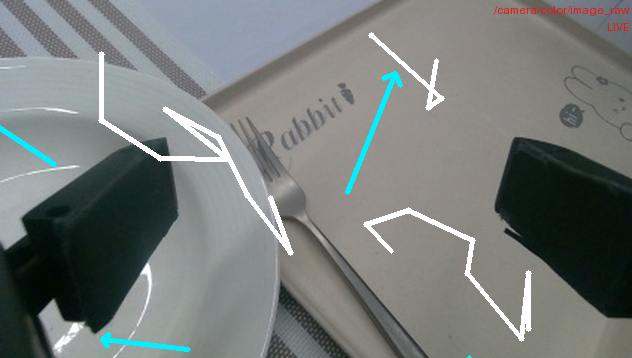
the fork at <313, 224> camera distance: 18.2 cm
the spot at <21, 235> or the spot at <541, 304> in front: the spot at <21, 235>
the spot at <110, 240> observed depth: 6.3 cm
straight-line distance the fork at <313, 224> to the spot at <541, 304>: 14.0 cm
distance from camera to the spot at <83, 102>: 16.4 cm
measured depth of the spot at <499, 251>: 19.7 cm
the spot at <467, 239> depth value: 19.6 cm
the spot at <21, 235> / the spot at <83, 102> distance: 7.0 cm
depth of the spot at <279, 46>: 25.1 cm
